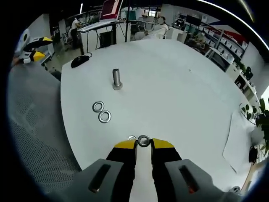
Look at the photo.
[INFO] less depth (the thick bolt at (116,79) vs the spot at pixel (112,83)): thick bolt at (116,79)
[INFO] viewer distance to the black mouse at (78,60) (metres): 0.35
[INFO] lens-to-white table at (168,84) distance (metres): 0.32
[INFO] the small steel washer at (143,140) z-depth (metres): 0.12
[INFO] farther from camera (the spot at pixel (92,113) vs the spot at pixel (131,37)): spot at pixel (131,37)
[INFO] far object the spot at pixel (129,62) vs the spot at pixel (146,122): spot at pixel (129,62)
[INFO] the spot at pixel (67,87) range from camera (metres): 0.26
